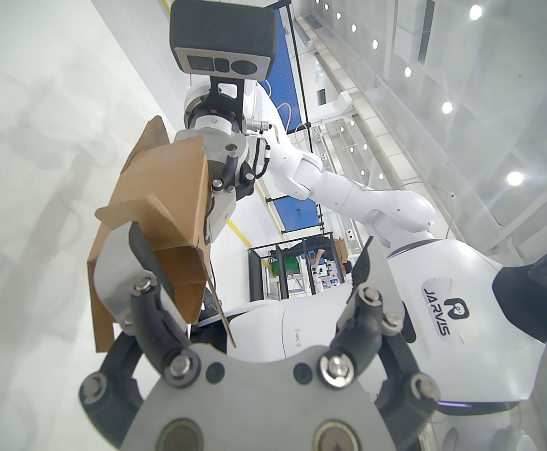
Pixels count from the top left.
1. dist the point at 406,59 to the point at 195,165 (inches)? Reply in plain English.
My estimate is 222.1 in.
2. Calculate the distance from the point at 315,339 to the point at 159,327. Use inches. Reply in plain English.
approx 17.6 in
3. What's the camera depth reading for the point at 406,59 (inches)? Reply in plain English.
Maybe 146.2 in.
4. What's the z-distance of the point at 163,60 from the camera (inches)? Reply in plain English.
That's 66.7 in.
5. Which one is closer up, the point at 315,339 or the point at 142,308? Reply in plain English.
The point at 142,308, it seems.
